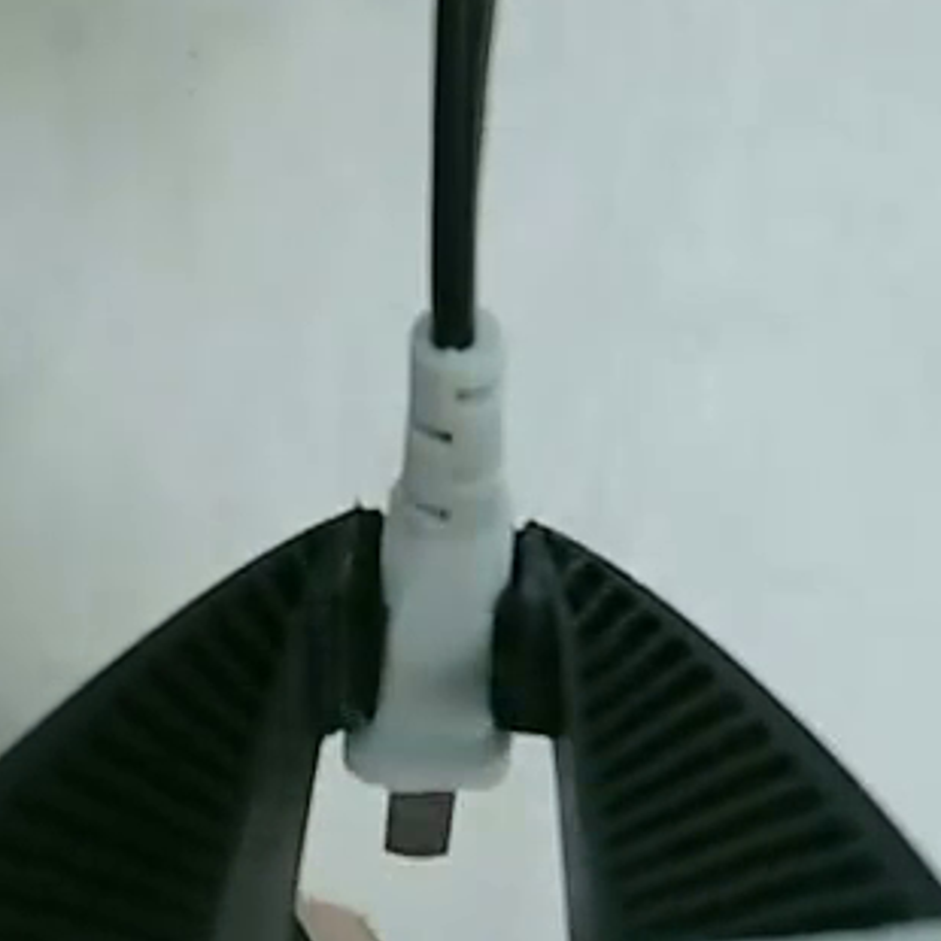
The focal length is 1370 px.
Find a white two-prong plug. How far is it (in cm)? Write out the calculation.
Position in the image: (453, 444)
Edge pixels: (380, 550), (510, 554)
Apparent size = √((510 − 380)² + (554 − 550)²) = 130 px
Real size ≈ 1.2 cm
Distance from the camera = focal length × real size / apparent size = 1370 × 1.2 / 130 = 12.6 cm
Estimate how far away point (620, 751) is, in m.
0.104
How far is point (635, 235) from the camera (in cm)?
21.2
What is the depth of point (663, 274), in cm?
21.4
